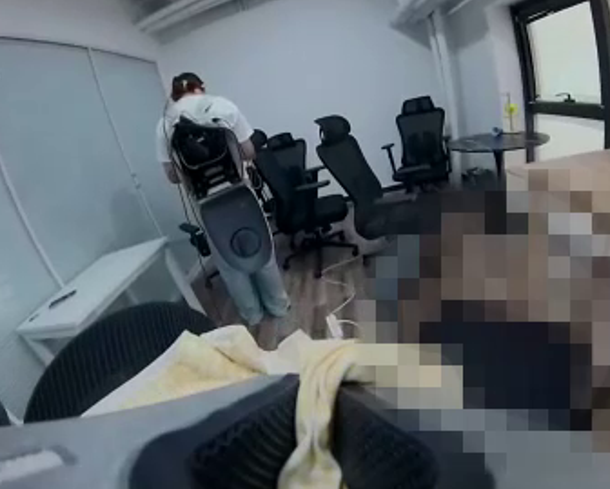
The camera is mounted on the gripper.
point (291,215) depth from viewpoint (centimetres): 227
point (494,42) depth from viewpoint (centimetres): 182
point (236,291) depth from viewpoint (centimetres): 183
